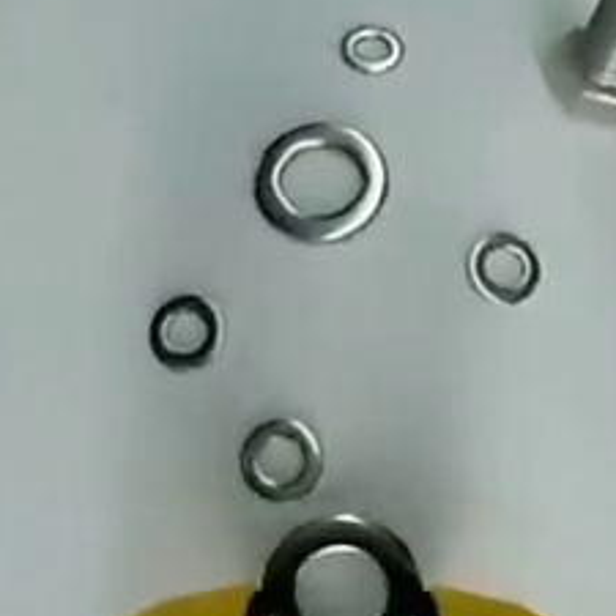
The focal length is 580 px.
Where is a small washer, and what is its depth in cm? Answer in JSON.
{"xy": [277, 431], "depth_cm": 13.5}
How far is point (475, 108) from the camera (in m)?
0.154
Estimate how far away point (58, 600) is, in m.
0.127
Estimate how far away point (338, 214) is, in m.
0.147
